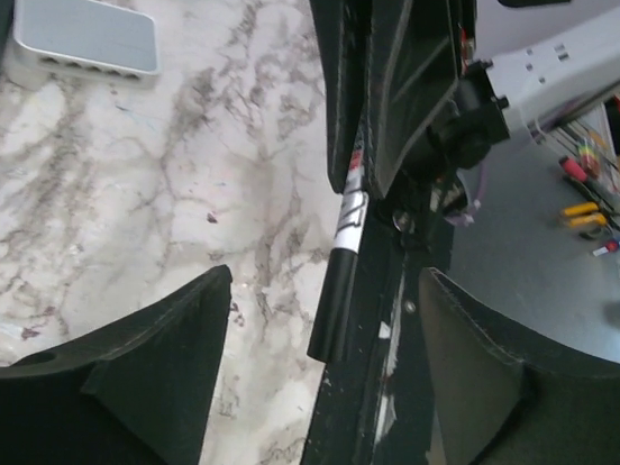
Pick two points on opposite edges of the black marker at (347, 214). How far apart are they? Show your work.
Actual size ≈ 9.4 cm
Endpoints: (325, 362), (361, 128)
Apparent size = √((361 − 325)² + (362 − 128)²) = 237 px
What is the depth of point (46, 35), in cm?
33.9
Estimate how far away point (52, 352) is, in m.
0.08
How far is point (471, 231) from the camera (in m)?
0.57
